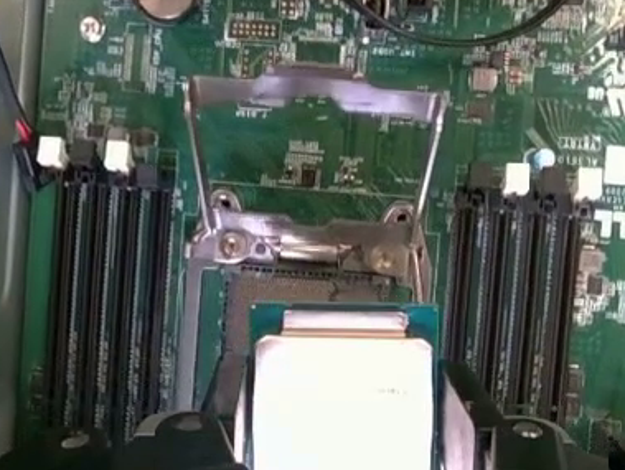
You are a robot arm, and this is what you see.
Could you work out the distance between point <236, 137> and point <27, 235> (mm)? 76 mm
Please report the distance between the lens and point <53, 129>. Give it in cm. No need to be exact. 21 cm
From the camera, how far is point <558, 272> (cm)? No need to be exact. 20 cm
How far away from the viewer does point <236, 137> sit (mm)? 205 mm
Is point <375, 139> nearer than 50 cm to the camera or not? yes
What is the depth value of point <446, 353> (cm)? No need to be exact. 20 cm
